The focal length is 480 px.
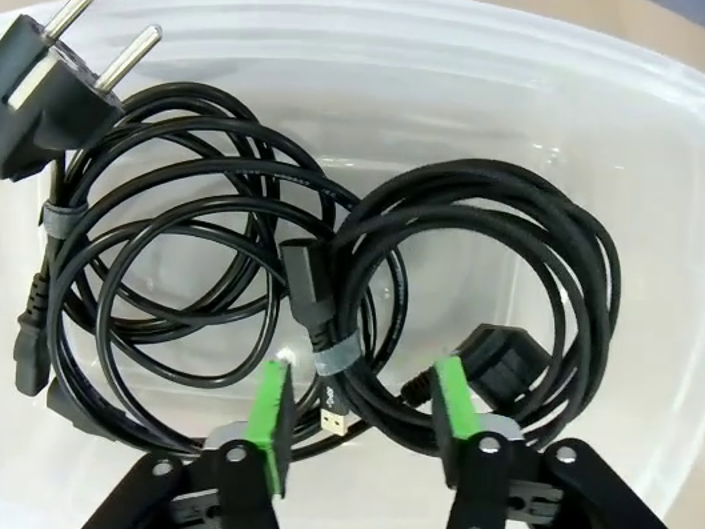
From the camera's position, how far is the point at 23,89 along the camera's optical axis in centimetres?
7.4

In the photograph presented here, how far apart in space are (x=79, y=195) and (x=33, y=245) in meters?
0.063

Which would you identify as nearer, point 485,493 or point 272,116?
point 485,493

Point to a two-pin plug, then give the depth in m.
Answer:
(23, 84), 0.074 m

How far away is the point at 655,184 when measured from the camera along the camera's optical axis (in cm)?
20.9

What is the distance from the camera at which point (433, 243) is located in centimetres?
22.4

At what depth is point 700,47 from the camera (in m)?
0.205

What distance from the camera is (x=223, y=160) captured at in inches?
6.98

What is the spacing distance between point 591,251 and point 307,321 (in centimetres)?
10.7

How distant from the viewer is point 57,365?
0.191 meters

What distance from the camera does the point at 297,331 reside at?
0.230 m

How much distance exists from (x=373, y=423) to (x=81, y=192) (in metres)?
0.155

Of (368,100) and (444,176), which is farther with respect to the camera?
(368,100)

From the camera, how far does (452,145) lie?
20.6 cm

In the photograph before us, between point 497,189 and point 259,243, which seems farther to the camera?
point 259,243

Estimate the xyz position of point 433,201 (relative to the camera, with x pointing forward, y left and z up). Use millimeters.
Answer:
(161, -27, 21)

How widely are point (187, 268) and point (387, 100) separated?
11.8cm

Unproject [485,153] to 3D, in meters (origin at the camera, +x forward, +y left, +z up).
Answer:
(0.207, -0.059, 0.049)
